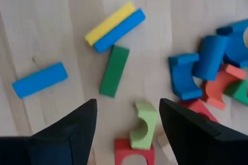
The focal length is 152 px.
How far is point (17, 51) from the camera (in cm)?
21.6
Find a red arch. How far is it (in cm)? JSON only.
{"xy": [130, 152], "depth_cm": 22.5}
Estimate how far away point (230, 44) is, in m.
0.213
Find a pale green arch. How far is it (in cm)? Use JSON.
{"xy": [145, 125], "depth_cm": 22.9}
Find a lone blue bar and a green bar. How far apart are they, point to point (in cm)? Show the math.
Lone blue bar: at (39, 79), depth ≈ 21.1 cm
Green bar: at (114, 70), depth ≈ 21.3 cm
Difference in the image plane ≈ 10.5 cm
Depth difference = 21.3 - 21.1 = 0.2 cm
Straight-line distance = sqrt(difference in the image plane^2 + depth difference^2) = sqrt(10.5^2 + 0.2^2) = 10.5 cm
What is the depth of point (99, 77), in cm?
22.9
